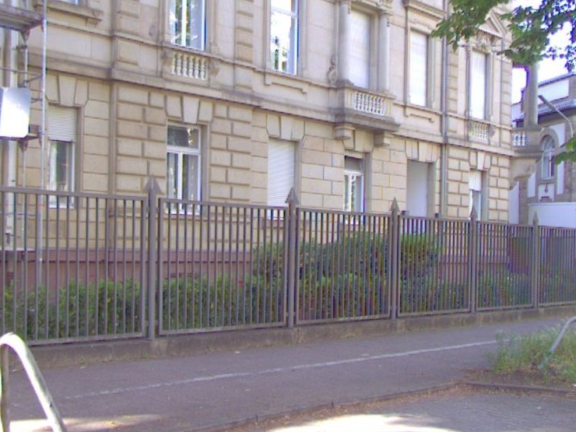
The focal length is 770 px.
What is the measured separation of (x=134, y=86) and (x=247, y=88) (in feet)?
10.8

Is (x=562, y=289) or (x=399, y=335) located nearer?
(x=399, y=335)

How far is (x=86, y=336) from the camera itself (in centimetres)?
898

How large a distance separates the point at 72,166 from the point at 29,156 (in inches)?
47.4

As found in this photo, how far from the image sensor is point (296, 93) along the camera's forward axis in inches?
795

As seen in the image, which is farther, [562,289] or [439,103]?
[439,103]

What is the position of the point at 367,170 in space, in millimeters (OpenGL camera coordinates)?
(2261, 1261, -22506)

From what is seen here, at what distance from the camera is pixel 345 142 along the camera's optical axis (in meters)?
21.5

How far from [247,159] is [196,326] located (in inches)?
347

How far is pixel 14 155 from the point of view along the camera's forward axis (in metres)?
14.5

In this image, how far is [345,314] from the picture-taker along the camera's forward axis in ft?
43.0

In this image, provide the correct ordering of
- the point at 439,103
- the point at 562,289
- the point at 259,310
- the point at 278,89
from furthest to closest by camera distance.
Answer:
the point at 439,103
the point at 278,89
the point at 562,289
the point at 259,310

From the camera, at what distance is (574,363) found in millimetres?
9302

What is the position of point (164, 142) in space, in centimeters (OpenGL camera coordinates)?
(-334, 189, -2064)

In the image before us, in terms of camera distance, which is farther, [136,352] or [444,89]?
[444,89]

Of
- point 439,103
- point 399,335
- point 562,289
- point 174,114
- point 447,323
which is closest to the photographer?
point 399,335

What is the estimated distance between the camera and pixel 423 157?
24.3 metres

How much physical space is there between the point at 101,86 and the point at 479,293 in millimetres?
8619

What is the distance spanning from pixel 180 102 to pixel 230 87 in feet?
4.92

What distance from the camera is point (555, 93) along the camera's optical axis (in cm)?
3862

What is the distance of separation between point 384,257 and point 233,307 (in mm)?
4370

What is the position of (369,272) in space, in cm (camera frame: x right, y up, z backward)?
(154, -103, -1482)

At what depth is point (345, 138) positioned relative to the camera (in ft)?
70.7
